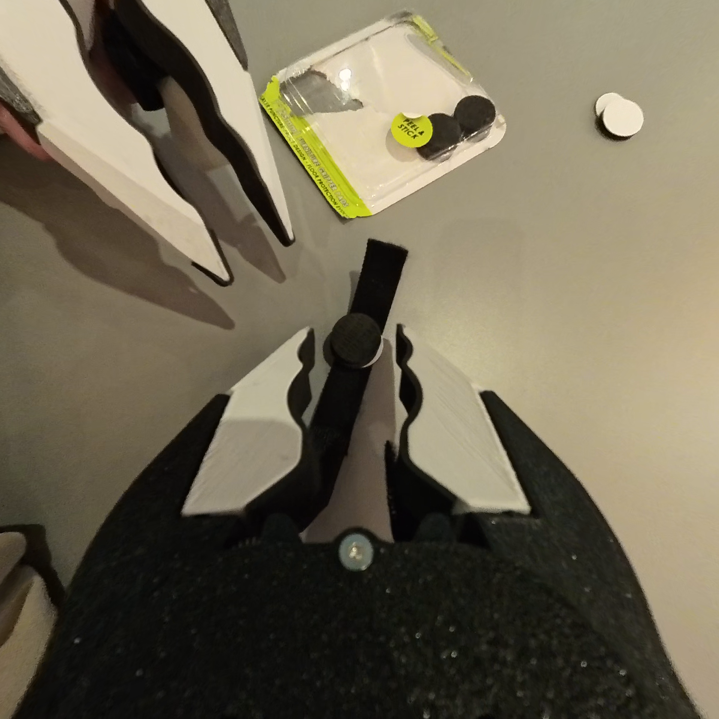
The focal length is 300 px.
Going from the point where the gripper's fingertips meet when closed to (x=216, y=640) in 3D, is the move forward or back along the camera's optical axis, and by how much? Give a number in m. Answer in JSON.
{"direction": "back", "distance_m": 0.110}

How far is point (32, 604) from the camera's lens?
5.21 inches

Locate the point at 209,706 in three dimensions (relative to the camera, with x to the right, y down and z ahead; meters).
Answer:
(-0.018, 0.043, 0.037)

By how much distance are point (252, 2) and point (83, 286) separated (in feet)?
0.748

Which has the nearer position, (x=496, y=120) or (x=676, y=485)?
(x=676, y=485)

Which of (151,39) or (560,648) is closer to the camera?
(560,648)

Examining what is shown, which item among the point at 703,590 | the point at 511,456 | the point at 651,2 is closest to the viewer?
the point at 511,456

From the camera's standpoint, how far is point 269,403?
88 millimetres

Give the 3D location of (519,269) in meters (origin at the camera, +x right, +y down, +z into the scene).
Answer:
(0.096, -0.054, 0.181)

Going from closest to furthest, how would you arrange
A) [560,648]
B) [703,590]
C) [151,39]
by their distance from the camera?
[560,648] < [151,39] < [703,590]

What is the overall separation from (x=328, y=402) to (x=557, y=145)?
8.65 inches

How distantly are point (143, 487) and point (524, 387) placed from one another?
173 mm

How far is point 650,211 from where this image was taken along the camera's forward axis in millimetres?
188

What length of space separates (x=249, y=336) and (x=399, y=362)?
0.091 meters

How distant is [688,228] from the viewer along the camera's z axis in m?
0.186

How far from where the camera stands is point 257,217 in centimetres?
18.5

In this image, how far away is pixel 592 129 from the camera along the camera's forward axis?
19.8 centimetres

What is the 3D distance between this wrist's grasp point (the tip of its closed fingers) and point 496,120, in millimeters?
172

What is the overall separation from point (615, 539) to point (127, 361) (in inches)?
8.34

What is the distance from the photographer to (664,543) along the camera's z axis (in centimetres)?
15.4

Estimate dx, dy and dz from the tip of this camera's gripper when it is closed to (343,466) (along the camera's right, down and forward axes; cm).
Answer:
(-0.8, 7.2, 0.8)

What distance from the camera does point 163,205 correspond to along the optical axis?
105 mm

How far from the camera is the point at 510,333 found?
174 mm

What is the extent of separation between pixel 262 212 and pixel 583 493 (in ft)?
0.496

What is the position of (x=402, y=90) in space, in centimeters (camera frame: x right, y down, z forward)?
(2.8, -17.5, 19.6)

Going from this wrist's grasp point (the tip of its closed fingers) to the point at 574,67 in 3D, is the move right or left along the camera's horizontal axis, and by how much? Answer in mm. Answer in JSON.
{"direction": "right", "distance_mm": 148}
